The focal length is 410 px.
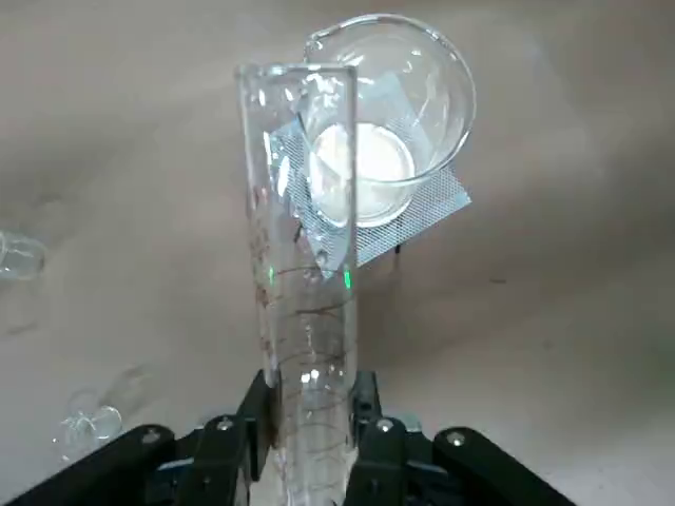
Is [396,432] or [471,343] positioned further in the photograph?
[471,343]

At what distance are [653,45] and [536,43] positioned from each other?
14.6 centimetres

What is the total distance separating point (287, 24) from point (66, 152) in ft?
0.928

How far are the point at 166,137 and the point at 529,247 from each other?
1.377 feet

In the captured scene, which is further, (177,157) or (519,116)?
(519,116)

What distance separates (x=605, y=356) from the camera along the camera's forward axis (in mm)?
445

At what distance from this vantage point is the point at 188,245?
0.432 meters

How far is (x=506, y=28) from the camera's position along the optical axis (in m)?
0.487

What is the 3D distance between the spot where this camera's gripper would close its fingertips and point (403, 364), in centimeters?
29.1

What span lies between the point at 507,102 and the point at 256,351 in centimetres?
40.0

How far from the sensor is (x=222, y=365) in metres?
0.419

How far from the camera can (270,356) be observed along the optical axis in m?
0.131

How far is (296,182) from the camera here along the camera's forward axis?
0.116m

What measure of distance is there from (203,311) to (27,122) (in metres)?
0.280

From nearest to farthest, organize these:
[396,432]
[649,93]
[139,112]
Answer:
[396,432] < [139,112] < [649,93]

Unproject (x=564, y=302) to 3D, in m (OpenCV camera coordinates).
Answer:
(0.249, 0.048, 0.450)

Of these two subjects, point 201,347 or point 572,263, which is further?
point 572,263

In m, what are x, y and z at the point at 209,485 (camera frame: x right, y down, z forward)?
(-0.025, 0.044, 0.079)

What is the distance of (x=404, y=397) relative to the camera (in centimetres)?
42.6

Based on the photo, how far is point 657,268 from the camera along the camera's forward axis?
0.461m

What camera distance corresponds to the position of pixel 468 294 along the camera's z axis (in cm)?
44.4

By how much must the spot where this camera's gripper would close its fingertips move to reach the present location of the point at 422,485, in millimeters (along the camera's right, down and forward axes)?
(28, 4, -58)

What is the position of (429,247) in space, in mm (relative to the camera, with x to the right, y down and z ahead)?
(99, -13, 448)

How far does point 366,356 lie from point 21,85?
1.557 ft

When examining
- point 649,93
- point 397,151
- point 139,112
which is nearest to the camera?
point 397,151

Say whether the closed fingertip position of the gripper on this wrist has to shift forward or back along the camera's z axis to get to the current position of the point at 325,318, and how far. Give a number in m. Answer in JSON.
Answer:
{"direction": "back", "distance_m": 0.028}

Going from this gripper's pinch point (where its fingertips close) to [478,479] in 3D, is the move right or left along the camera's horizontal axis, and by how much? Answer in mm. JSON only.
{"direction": "right", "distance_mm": 38}
